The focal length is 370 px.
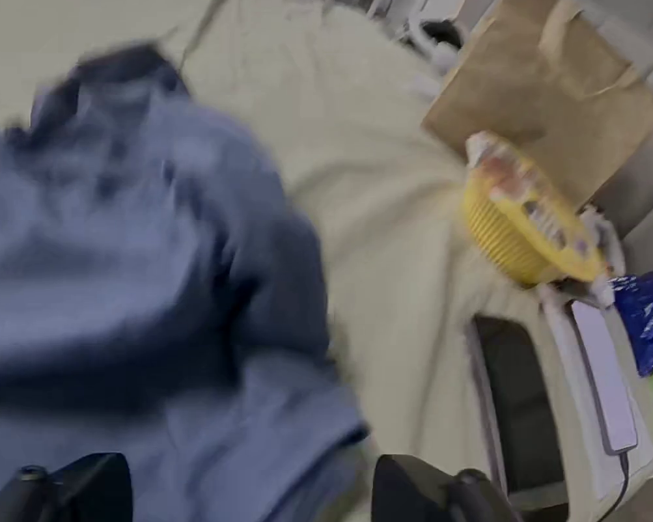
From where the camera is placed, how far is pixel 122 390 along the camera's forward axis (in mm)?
139

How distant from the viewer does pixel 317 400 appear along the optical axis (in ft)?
0.506

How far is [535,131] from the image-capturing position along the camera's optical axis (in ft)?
1.259

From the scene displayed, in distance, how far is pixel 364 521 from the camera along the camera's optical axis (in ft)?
0.496

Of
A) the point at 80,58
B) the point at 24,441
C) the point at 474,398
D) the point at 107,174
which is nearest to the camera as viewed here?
the point at 24,441

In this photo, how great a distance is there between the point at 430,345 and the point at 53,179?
0.911 ft

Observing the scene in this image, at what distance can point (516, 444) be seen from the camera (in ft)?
0.680

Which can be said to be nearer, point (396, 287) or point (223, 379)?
point (223, 379)

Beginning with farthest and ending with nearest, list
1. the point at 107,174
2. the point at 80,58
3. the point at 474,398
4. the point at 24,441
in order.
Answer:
1. the point at 80,58
2. the point at 474,398
3. the point at 107,174
4. the point at 24,441

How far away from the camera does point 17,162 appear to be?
196mm

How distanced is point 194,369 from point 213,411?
23 millimetres

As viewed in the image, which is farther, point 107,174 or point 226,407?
point 107,174

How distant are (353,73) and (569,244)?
0.354 metres

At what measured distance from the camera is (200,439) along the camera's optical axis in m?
0.137

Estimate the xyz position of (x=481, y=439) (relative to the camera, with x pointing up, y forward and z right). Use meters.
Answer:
(-0.108, 0.209, 0.104)

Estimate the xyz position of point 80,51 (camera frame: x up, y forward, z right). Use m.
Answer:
(0.234, 0.294, -0.243)

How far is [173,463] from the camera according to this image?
0.424 ft

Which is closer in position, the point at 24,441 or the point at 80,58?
the point at 24,441

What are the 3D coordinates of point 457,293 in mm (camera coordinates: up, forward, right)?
(-23, 281, 103)

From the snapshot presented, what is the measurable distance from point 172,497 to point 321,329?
105 millimetres

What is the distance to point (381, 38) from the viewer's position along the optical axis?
2.402ft

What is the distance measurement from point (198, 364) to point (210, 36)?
0.435 meters

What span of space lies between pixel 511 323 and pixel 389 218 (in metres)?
0.129
